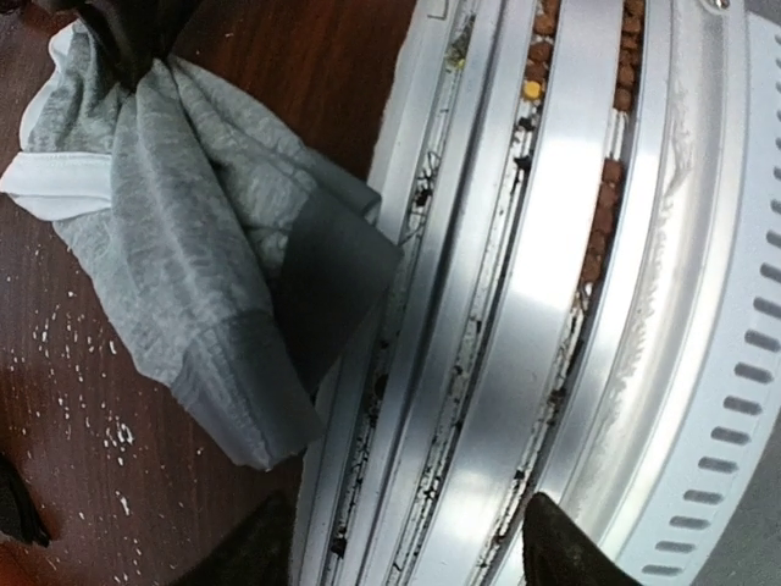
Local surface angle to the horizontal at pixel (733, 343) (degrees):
1°
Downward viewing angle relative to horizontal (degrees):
75°
